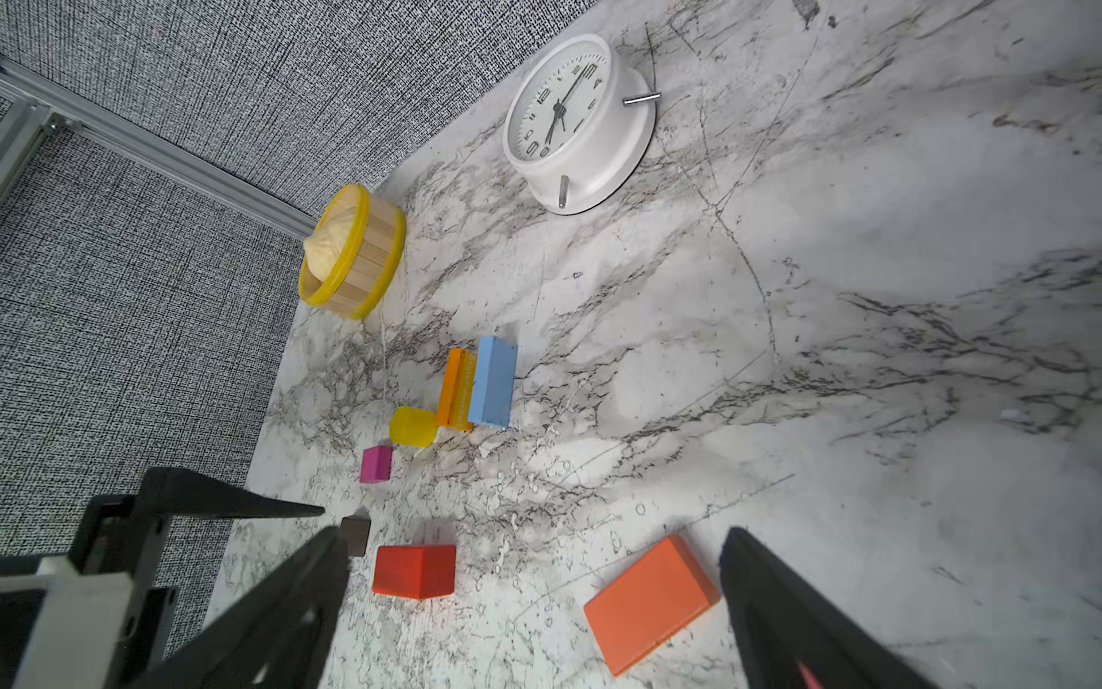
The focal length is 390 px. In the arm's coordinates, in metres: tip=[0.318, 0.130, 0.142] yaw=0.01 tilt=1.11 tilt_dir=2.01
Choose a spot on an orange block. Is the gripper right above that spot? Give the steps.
Orange block: at (663, 592)
Going straight down, the gripper lands at: (707, 547)
Offset right in the image ≈ -0.019 m
Offset up in the image ≈ -0.017 m
Image right, in the arm's axes = (cos(yaw), sin(yaw)) = (cos(0.01), sin(0.01)) = (1.000, 0.010)
Image up, in the arm's axes = (-sin(yaw), cos(yaw)) = (-0.010, 1.000)
Move = offset right × image right + offset up × image up = -0.019 × (1.000, 0.010) + (-0.017) × (-0.010, 1.000) = (-0.019, -0.017) m
Target = tip + move = (0.318, 0.130) + (-0.019, -0.017) = (0.299, 0.113) m
Distance to move = √((-0.019)² + (-0.017)²) = 0.025 m
Lined up (within 0.02 m)? 0.025 ≥ 0.02, so no
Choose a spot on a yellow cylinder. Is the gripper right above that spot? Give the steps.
Yellow cylinder: at (415, 422)
Going straight down, the gripper lands at: (707, 547)
Offset right in the image ≈ -0.216 m
Offset up in the image ≈ 0.090 m
Image right, in the arm's axes = (cos(yaw), sin(yaw)) = (cos(0.01), sin(0.01)) = (1.000, 0.010)
Image up, in the arm's axes = (-sin(yaw), cos(yaw)) = (-0.010, 1.000)
Move = offset right × image right + offset up × image up = -0.216 × (1.000, 0.010) + 0.090 × (-0.010, 1.000) = (-0.217, 0.088) m
Target = tip + move = (0.318, 0.130) + (-0.217, 0.088) = (0.101, 0.218) m
Distance to move = √((-0.217)² + 0.088²) = 0.234 m
Lined up (within 0.02 m)? 0.234 ≥ 0.02, so no
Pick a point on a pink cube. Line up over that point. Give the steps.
Pink cube: at (376, 457)
Going straight down, the gripper lands at: (707, 547)
Offset right in the image ≈ -0.288 m
Offset up in the image ≈ 0.073 m
Image right, in the arm's axes = (cos(yaw), sin(yaw)) = (cos(0.01), sin(0.01)) = (1.000, 0.010)
Image up, in the arm's axes = (-sin(yaw), cos(yaw)) = (-0.010, 1.000)
Move = offset right × image right + offset up × image up = -0.288 × (1.000, 0.010) + 0.073 × (-0.010, 1.000) = (-0.289, 0.070) m
Target = tip + move = (0.318, 0.130) + (-0.289, 0.070) = (0.029, 0.200) m
Distance to move = √((-0.289)² + 0.070²) = 0.297 m
Lined up already (within 0.02 m)? 0.297 ≥ 0.02, so no
